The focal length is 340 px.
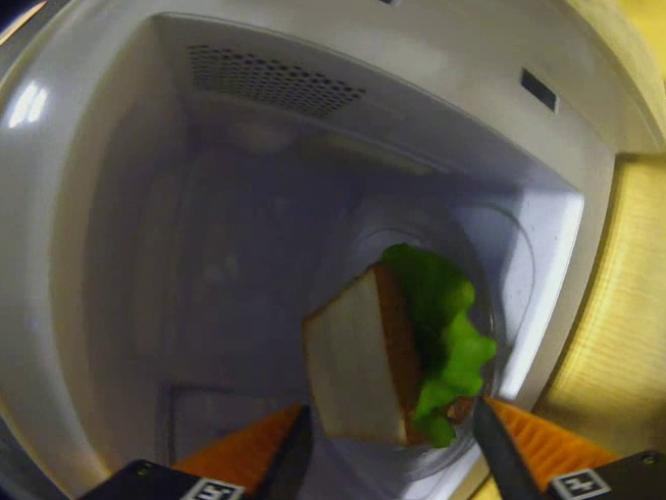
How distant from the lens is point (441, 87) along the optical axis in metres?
0.080

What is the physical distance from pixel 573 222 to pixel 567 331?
6.1 centimetres

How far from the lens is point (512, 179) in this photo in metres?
0.127

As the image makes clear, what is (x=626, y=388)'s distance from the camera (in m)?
0.097

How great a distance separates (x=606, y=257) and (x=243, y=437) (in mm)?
199

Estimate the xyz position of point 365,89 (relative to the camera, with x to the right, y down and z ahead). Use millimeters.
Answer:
(8, -57, 91)

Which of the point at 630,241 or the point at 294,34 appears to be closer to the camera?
the point at 294,34

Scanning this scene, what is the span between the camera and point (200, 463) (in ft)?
0.272

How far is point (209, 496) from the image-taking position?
0.059 meters

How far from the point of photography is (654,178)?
0.103 metres

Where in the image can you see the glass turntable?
(489,256)

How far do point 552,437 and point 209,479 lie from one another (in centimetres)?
12.2

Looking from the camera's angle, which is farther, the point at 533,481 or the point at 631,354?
the point at 631,354

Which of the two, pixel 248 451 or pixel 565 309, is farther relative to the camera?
pixel 565 309

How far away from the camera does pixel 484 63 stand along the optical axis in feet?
0.259

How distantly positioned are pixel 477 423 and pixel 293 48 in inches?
7.14

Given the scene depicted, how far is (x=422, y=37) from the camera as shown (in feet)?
0.236

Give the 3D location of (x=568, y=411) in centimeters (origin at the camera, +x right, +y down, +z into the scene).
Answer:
(12.6, 10.0, 12.2)
